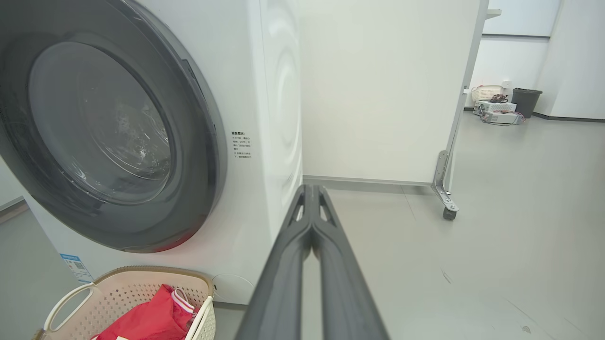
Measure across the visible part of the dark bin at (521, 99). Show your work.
True size ≈ 25.8 cm
Endpoints: (513, 95), (535, 105)
Size in pixels = √((535 − 513)² + (105 − 95)²) = 24 px
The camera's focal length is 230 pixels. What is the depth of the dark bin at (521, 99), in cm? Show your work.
Distance = focal length × true size ÷ size in pixels = 230 × 25.8 ÷ 24 = 247.2 cm
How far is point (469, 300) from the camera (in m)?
0.61
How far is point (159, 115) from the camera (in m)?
0.40
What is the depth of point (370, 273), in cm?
70.5
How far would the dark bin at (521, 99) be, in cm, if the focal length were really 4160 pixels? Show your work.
Distance = focal length × true size ÷ size in pixels = 4160 × 25.8 ÷ 24 = 4472.0 cm
